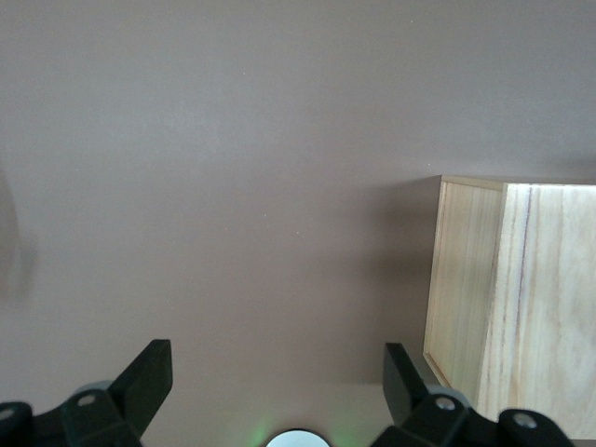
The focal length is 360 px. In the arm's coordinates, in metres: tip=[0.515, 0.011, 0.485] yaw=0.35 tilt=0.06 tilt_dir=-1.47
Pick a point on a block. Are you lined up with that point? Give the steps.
Block: at (509, 337)
Spot straight below the gripper: (299, 223)
Offset right in the image ≈ 0.272 m
Offset up in the image ≈ -0.125 m
Image right, in the arm's axes = (cos(yaw), sin(yaw)) = (cos(0.35), sin(0.35)) = (0.939, 0.343)
Image up, in the arm's axes = (-sin(yaw), cos(yaw)) = (-0.343, 0.939)
Move = offset right · image right + offset up · image up = 0.272 · (0.939, 0.343) + (-0.125) · (-0.343, 0.939) = (0.298, -0.024) m
New position = tip + move = (0.515, 0.011) + (0.298, -0.024) = (0.813, -0.013) m
Distance to move = √(0.298² + (-0.024)²) = 0.299 m
Lined up (within 0.02 m)? 0.299 ≥ 0.02, so no
